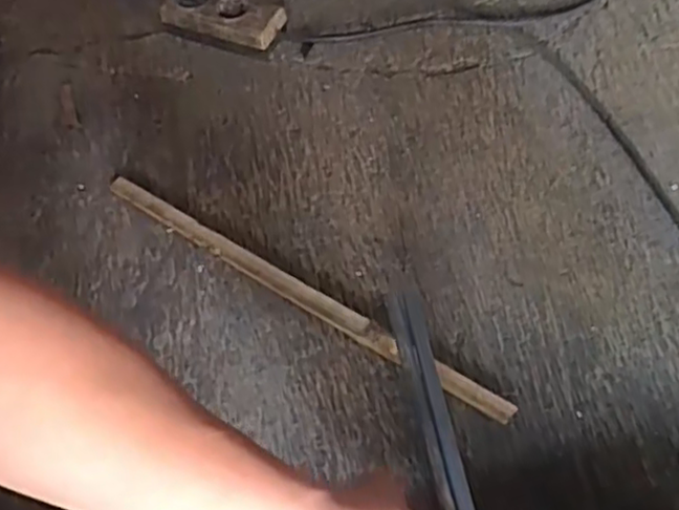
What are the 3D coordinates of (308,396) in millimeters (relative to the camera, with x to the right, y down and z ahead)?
(-25, 117, 598)

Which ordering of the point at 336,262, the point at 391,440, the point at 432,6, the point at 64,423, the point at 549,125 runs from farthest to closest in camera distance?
the point at 432,6
the point at 549,125
the point at 336,262
the point at 391,440
the point at 64,423

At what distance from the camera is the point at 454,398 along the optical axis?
59.1 cm

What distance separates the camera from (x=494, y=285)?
657 millimetres

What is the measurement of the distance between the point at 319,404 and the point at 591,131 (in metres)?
0.415

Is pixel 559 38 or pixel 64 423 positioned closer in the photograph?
pixel 64 423

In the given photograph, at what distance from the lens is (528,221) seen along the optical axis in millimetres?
693

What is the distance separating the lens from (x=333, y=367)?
2.016 feet

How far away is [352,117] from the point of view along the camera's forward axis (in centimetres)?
77.9

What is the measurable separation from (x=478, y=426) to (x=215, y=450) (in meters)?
0.289

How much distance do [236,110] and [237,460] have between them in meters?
0.508

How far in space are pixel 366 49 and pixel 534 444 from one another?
47.6 cm

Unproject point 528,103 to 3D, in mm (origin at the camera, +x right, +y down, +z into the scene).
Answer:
(207, -166, 786)

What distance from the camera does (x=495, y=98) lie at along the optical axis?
0.791 m

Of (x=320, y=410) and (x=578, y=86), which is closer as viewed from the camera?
(x=320, y=410)

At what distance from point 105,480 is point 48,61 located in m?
0.676

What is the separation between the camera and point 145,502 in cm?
34.0

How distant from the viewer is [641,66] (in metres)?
0.814

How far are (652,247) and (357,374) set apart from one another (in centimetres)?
30.9

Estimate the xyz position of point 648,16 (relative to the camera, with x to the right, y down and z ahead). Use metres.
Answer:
(0.371, -0.286, 0.859)

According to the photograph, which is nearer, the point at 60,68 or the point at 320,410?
the point at 320,410

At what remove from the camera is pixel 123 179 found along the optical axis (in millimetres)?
727

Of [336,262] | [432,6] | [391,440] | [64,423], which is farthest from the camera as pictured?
[432,6]
